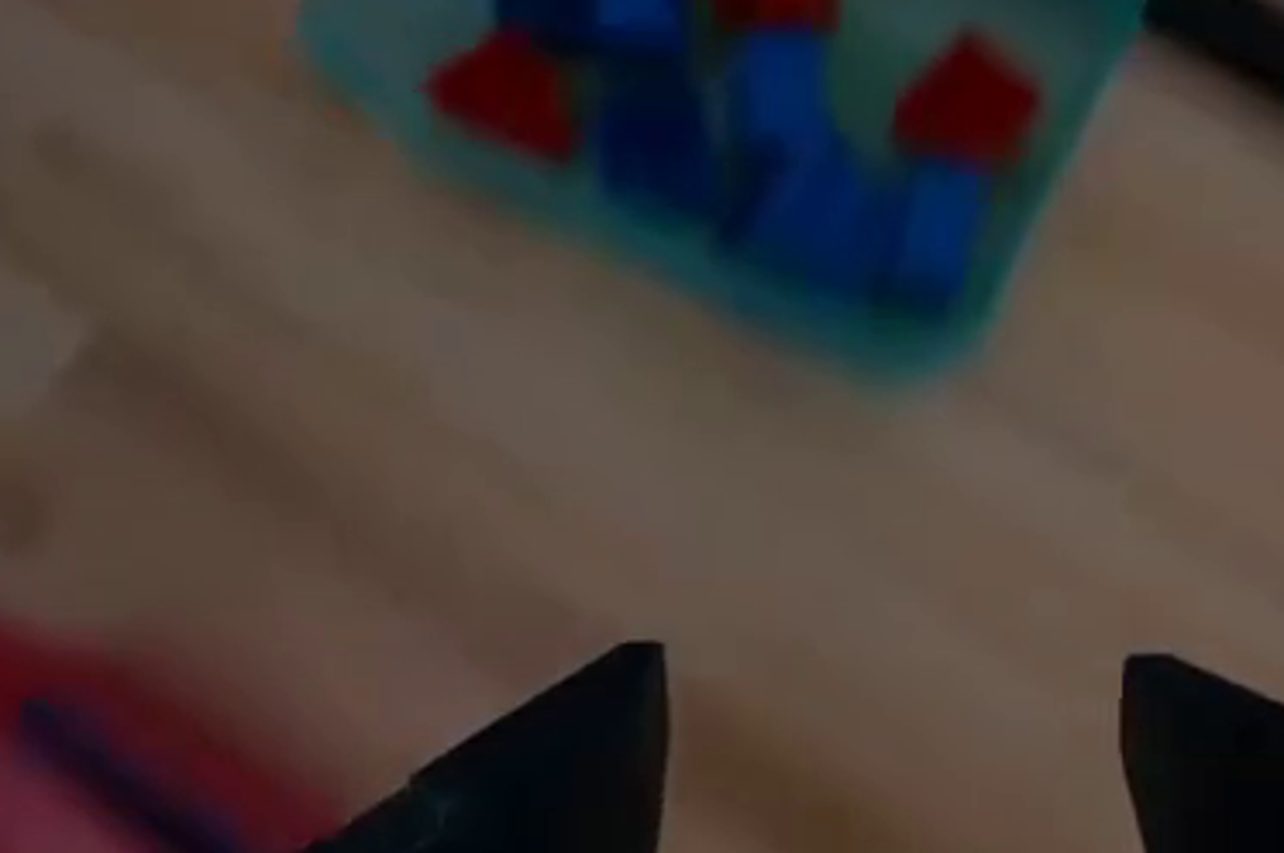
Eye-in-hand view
Edge to edge, how wide is the small blue studded plastic brick at pixel (x=779, y=94)?
Options: 5.1 cm | 10.1 cm | 1.3 cm | 2.5 cm

2.5 cm

I'd like to know the distance between the red block at pixel (x=965, y=118) and the small blue studded plastic brick at pixel (x=779, y=94).
Options: 11.5 cm | 5.3 cm

5.3 cm

Set the gripper width for the red block at pixel (x=965, y=118): how wide is it?
Options: 11.3 cm | 6.3 cm | 3.5 cm

3.5 cm

